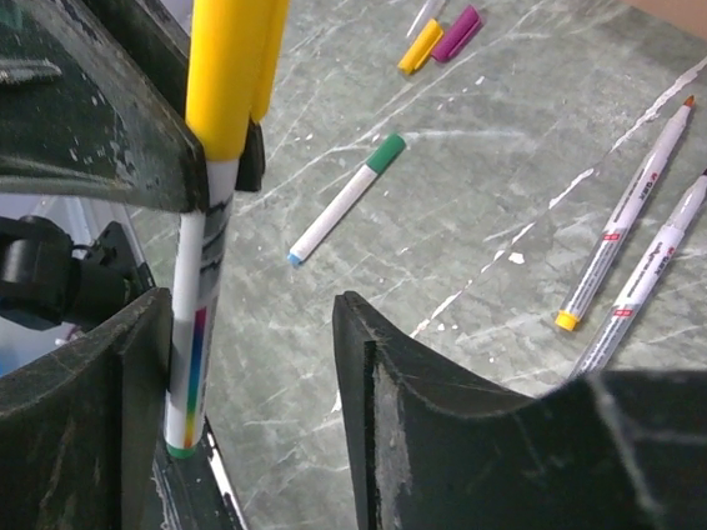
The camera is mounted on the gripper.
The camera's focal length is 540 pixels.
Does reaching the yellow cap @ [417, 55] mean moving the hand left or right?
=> right
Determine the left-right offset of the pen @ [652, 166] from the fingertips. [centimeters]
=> 19.8 cm to the right
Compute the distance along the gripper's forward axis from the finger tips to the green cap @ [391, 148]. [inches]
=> 8.5 in
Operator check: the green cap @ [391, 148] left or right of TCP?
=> right
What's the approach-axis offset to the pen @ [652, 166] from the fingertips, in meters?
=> 0.121 m
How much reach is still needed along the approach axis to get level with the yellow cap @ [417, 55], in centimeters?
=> 27.5 cm
